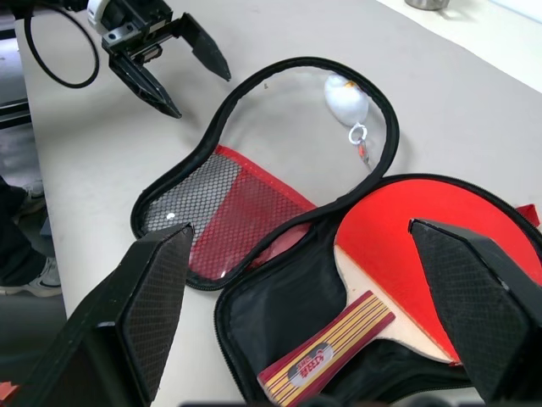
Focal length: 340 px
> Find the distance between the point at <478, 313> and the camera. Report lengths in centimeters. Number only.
7.2
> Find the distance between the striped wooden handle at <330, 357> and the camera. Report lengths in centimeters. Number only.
21.1
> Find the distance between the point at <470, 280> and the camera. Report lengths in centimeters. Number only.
7.5
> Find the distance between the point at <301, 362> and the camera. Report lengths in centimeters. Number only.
20.8
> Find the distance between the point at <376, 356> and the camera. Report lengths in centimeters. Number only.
21.9
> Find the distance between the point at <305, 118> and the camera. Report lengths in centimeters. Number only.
37.7
